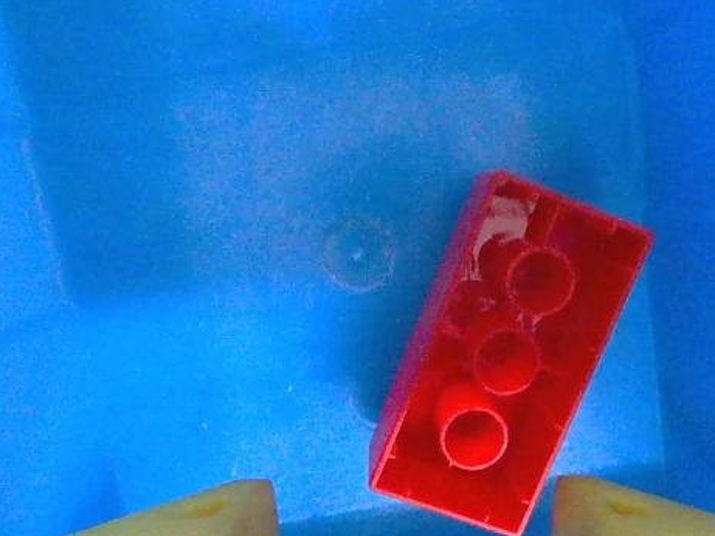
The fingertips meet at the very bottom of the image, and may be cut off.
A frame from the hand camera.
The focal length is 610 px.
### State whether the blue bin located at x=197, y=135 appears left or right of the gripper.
Left

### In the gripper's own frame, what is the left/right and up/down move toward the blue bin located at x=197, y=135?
4.5 centimetres to the left, then 4.5 centimetres up

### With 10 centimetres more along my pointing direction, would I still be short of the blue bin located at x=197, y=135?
No

